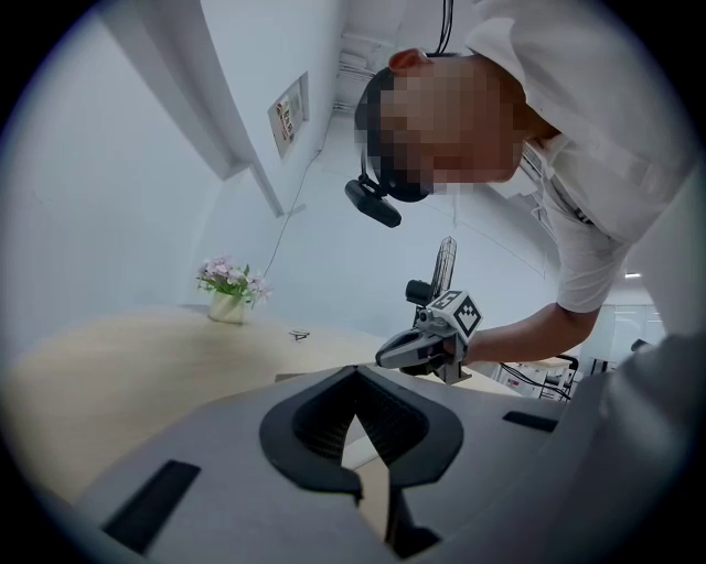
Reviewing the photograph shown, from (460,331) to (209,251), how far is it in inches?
40.44

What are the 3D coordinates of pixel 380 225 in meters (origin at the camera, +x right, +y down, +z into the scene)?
(0.265, -0.599, 1.617)

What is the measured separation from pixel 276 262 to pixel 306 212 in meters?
0.558

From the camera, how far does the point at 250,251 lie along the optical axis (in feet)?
3.544

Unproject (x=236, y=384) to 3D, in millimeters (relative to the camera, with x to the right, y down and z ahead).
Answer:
(-150, 130, 168)

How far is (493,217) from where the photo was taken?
194.1 cm

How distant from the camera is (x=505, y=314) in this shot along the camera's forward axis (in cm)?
190.7

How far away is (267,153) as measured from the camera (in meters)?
0.745

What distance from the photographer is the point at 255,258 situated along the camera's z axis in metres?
1.176

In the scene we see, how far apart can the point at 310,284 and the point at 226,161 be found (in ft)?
3.623

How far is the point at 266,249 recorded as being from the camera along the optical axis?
4.379ft

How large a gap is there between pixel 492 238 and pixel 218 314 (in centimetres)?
288.6

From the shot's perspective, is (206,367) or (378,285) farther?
(378,285)

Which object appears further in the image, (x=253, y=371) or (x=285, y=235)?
(x=285, y=235)

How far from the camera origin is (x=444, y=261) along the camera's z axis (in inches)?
39.70

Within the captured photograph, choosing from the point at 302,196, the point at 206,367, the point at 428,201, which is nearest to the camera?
the point at 206,367

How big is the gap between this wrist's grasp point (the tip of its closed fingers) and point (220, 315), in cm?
45.1

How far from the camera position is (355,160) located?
159.7cm

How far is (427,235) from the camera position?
1711mm

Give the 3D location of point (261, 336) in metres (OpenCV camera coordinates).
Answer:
(-0.234, 0.134, 0.384)

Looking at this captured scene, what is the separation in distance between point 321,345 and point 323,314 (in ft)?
3.444

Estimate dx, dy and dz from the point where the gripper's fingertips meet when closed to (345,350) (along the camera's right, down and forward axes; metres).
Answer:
(-0.031, 0.139, 0.350)

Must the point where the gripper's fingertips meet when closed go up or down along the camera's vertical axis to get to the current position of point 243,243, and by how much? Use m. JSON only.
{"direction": "up", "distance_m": 0.316}

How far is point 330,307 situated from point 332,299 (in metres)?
0.083

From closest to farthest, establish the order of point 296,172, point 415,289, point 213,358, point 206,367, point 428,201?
point 206,367 < point 213,358 < point 415,289 < point 296,172 < point 428,201

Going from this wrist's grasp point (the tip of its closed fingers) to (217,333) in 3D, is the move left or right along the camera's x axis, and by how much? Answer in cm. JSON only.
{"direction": "left", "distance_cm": 30.8}

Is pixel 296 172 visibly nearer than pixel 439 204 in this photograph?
Yes
